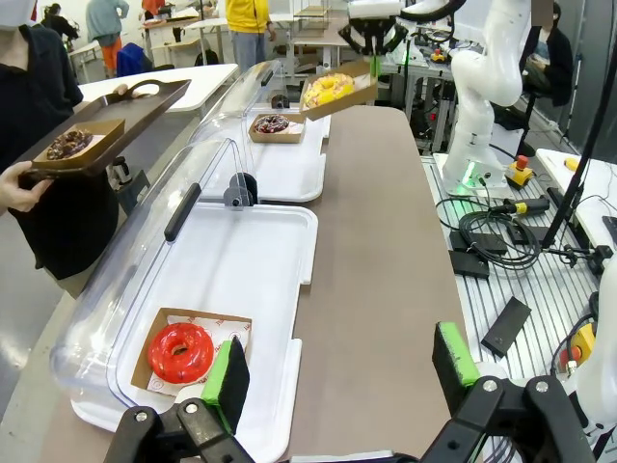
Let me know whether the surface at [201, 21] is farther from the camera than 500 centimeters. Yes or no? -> No
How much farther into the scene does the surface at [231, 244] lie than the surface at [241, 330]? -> About 14.7 centimeters further away.
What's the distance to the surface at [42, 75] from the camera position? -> Depth: 52.9 centimeters.
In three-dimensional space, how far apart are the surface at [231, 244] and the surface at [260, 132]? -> It's about 39.0 centimeters.
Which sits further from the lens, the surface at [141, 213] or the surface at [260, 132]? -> My answer is the surface at [260, 132].
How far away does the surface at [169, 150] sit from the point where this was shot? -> About 253.1 centimeters from the camera.
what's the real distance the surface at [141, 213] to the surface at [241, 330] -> Roughly 20.9 centimeters in a straight line.
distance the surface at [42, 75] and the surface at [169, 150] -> That's roughly 209.4 centimeters.
